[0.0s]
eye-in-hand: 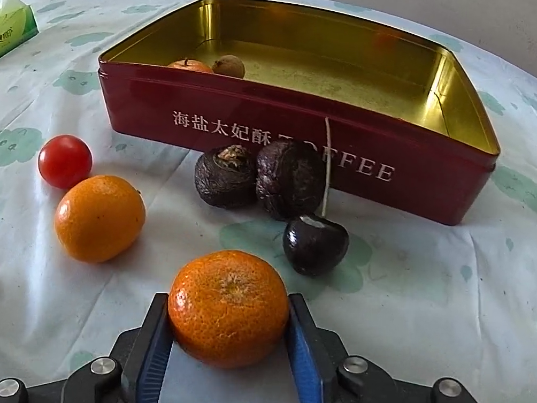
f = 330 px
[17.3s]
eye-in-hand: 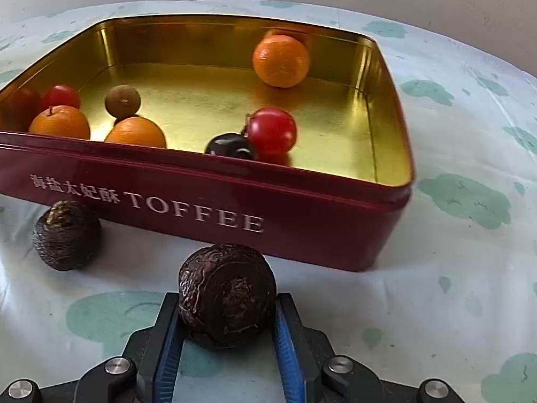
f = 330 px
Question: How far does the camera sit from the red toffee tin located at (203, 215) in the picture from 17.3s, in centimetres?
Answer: Approx. 13.5 centimetres

